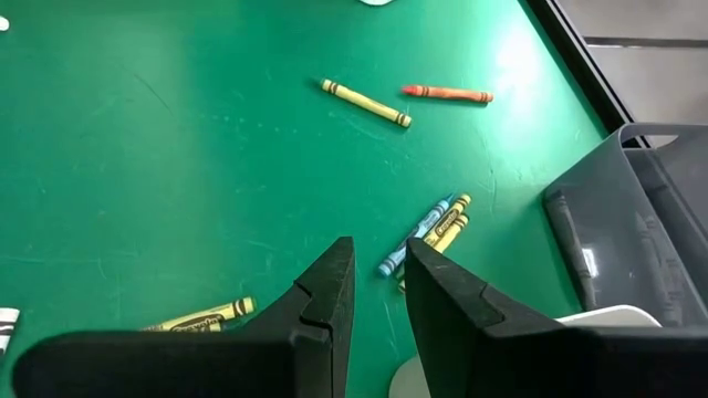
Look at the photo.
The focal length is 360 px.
Q1. Distance, the point at x=695, y=135 to the point at x=563, y=223?
(A) 0.083 meters
(B) 0.124 meters
A1. (B) 0.124 meters

Q2. How much distance separates the camera from the point at x=164, y=72?
(A) 0.137 meters
(B) 0.071 meters
(C) 0.262 meters
(D) 0.503 meters
A2. (C) 0.262 meters

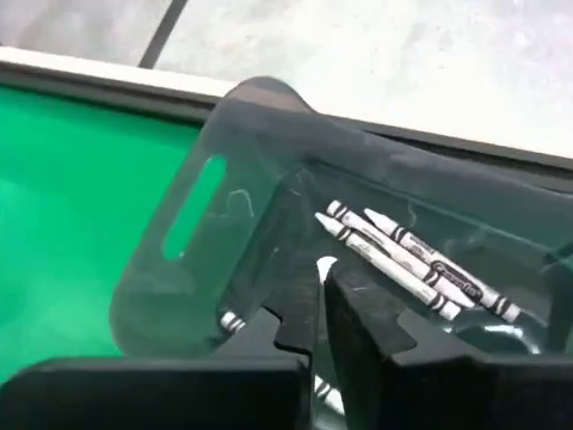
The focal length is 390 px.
Q3. Distance, the point at x=501, y=40 to the point at x=421, y=74?
(A) 0.491 meters
(B) 0.246 meters
(C) 0.980 meters
A3. (B) 0.246 meters

Q4. How much distance separates the camera from the point at x=421, y=74?
(A) 0.603 meters
(B) 4.152 meters
(C) 2.183 meters
(D) 1.148 meters
A4. (D) 1.148 meters

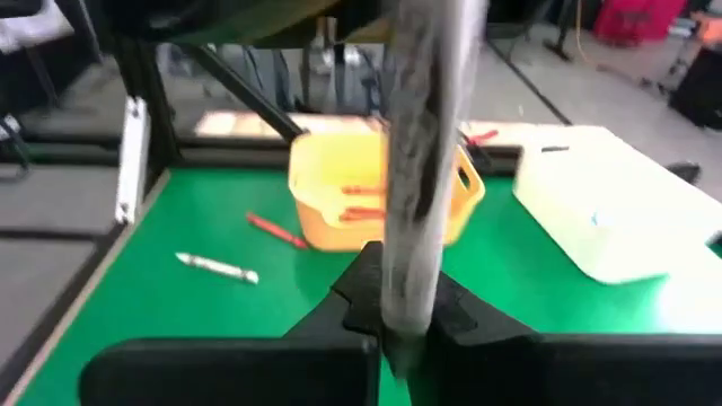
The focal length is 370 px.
Q5. Distance, the point at x=686, y=185 to the point at x=275, y=222?
(A) 1.867 meters
(B) 0.474 meters
(C) 0.941 meters
A5. (B) 0.474 meters

Q6. How much distance separates the camera from the point at x=686, y=185?
(A) 0.113 meters
(B) 0.215 meters
(C) 0.409 meters
(D) 0.778 meters
A6. (C) 0.409 meters

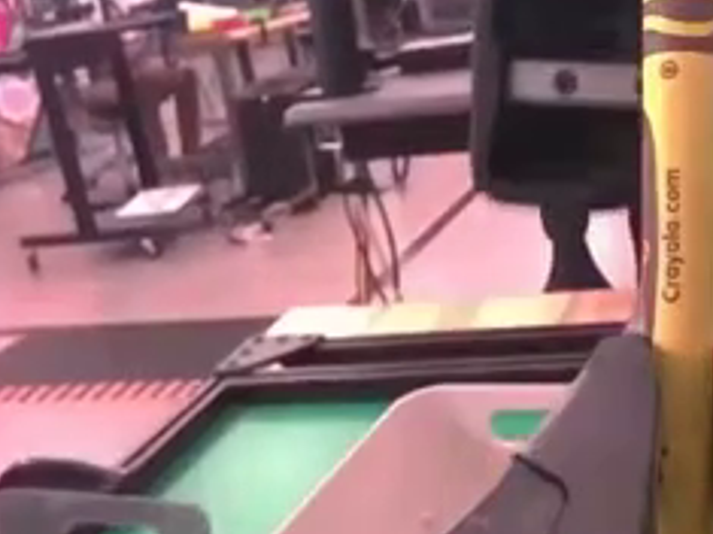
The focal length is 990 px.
Q7. Distance, the point at x=480, y=347 to the point at x=438, y=483?
(A) 0.374 meters
(B) 0.224 meters
A7. (B) 0.224 meters

Q8. How much distance separates the camera from the point at x=480, y=347?
(A) 3.273 meters
(B) 0.712 meters
(C) 1.526 meters
A8. (B) 0.712 meters

